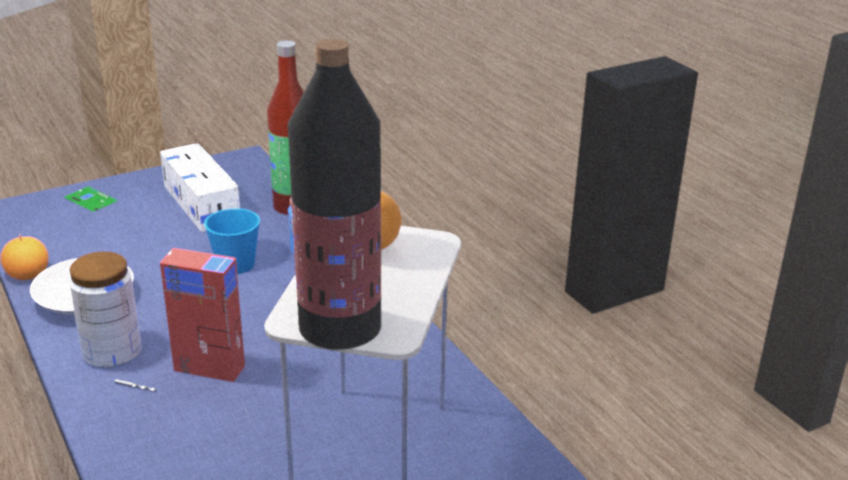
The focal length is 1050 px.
Operator: Tell me if the box at [203, 314] is nearer to the camera than 0.8 m.
a) Yes
b) No
Robot: b
Operator: Tell me if the spot at [291, 469] is nearer to the camera than 0.92 m.
a) Yes
b) No
Robot: b
Operator: Tell me if the bottle at [336, 205] is nearer to the camera than 0.5 m.
a) Yes
b) No
Robot: b
Operator: Tell me if the jar at [104, 309] is nearer to the camera than 0.7 m.
a) Yes
b) No
Robot: b
Operator: Tell me if the spot at [203, 169] is nearer to the camera than 0.97 m.
a) No
b) Yes
Robot: a
Operator: Tell me if the spot at [107, 258] is nearer to the camera than 3 m.
a) No
b) Yes
Robot: b
Operator: How far does the card at [90, 199] lie from the point of view of this shot?
a) 5.21 m
b) 1.88 m
c) 3.71 m
d) 2.64 m
Robot: b
